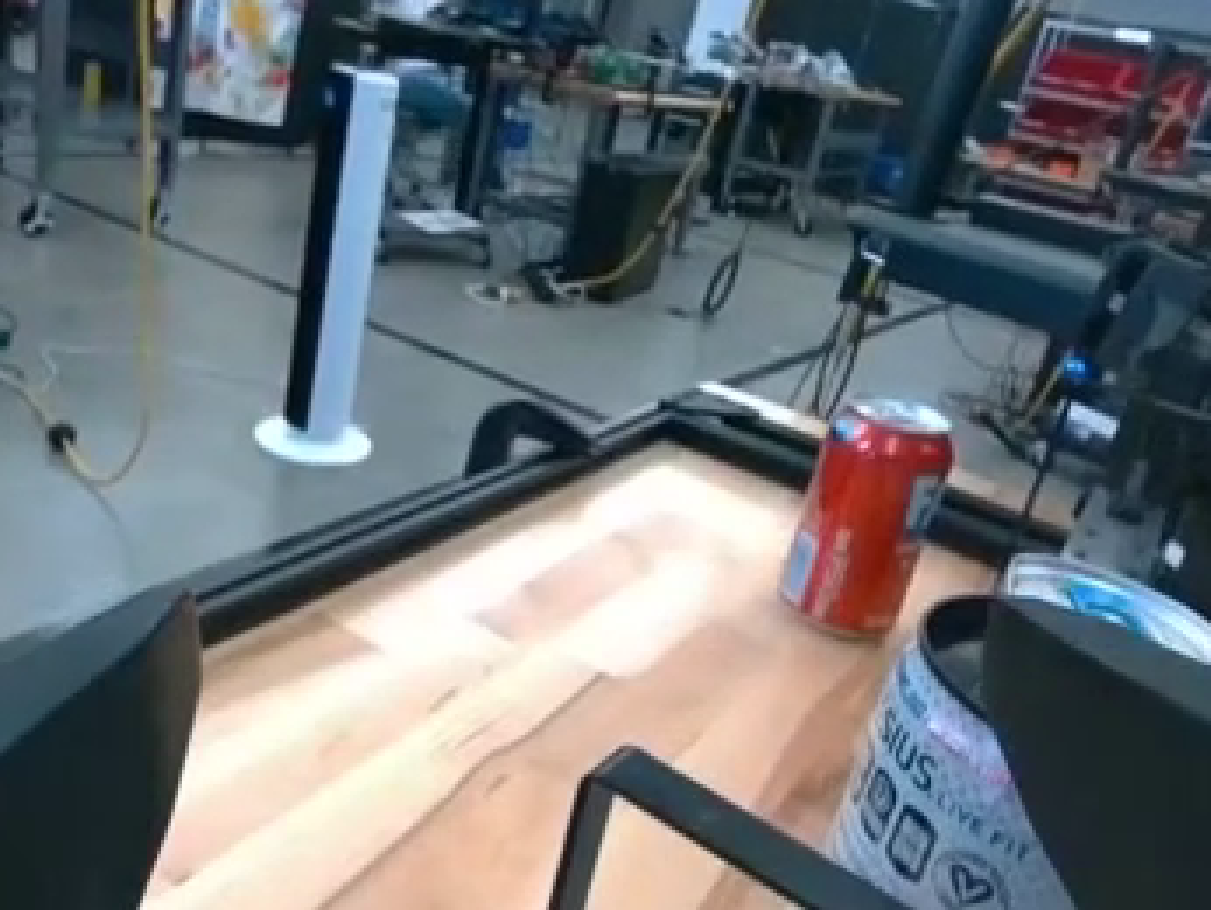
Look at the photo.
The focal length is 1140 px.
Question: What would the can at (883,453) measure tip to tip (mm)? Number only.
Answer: 129

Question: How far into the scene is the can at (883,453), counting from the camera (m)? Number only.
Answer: 0.583

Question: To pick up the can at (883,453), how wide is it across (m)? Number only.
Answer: 0.061

